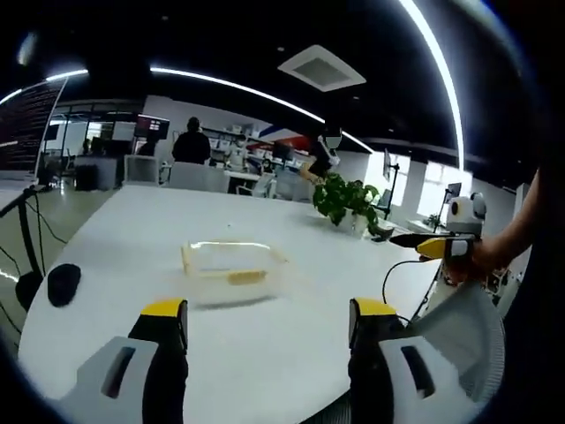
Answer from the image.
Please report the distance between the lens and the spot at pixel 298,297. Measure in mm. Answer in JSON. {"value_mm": 347}
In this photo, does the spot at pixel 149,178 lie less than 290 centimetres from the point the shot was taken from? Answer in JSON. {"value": true}
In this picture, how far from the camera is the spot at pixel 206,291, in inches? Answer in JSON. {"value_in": 11.7}
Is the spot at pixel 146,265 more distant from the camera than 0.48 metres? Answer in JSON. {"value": false}
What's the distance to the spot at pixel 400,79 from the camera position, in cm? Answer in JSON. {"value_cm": 170.7}
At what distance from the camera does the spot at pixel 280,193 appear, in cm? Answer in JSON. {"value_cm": 254.2}
